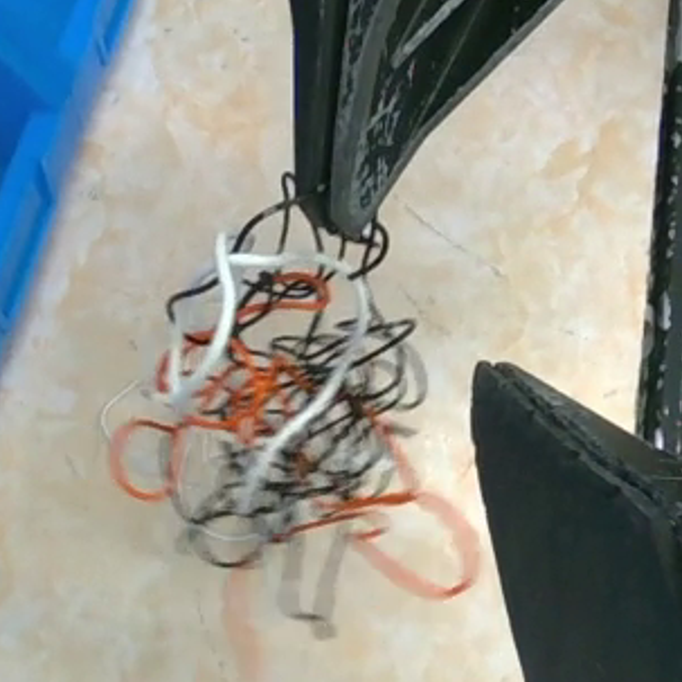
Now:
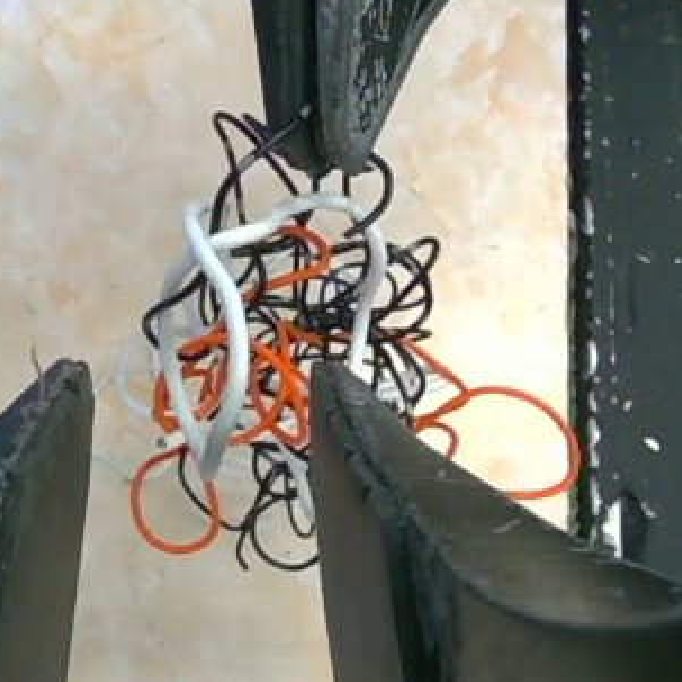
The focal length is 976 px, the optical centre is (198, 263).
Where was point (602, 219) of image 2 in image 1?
[678, 315]
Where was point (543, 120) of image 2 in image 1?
[628, 218]
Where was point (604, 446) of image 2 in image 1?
hidden
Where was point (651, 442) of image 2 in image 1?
out of view
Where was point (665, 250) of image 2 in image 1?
out of view
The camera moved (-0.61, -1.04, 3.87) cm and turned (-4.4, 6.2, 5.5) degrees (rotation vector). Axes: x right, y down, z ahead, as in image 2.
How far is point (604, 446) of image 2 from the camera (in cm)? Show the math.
Match in image 1: hidden, so can't triangulate
Estimated depth ≈ 37.4 cm
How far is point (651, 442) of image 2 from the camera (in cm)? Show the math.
Match in image 1: out of view, so can't triangulate
Estimated depth ≈ 37.4 cm
